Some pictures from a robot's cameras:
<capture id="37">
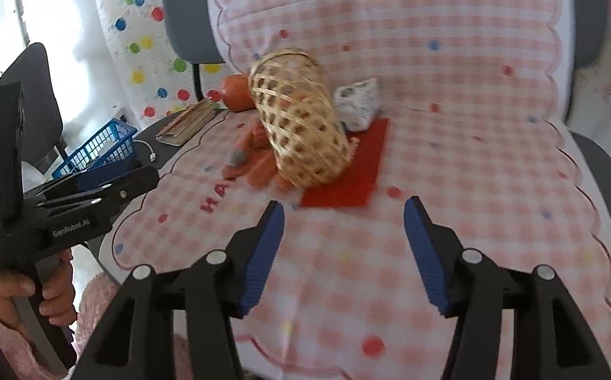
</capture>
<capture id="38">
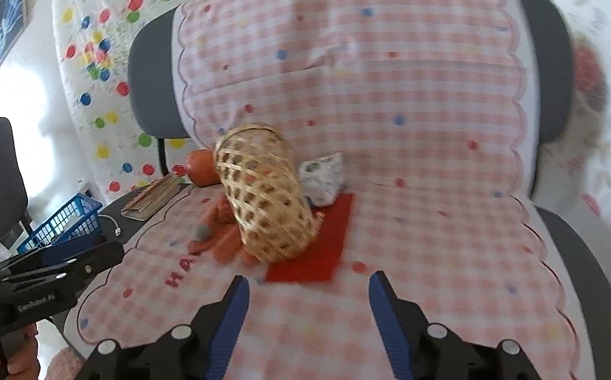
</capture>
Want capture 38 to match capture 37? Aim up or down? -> Down.
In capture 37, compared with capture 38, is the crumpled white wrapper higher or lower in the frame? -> Higher.
